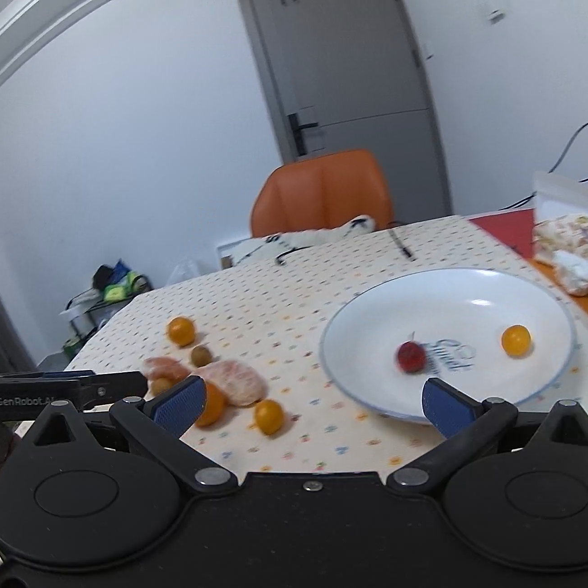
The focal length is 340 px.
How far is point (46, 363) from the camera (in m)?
2.172
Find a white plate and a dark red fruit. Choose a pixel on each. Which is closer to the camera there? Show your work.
White plate: pixel (457, 311), depth ~ 30.7 cm
Dark red fruit: pixel (410, 356), depth ~ 25.3 cm
Compare the depths: 25.3 < 30.7
Answer: dark red fruit
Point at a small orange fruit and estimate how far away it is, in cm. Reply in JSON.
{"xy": [269, 413], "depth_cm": 24.2}
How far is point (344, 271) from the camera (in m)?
0.499
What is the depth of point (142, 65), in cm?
139.9
